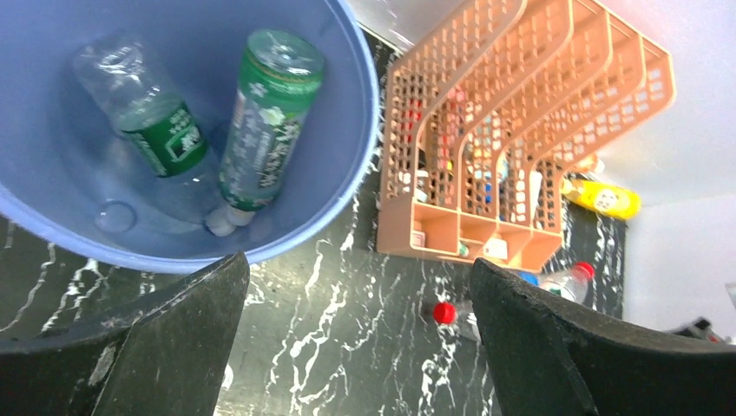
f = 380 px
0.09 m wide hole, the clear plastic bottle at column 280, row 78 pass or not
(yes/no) Yes
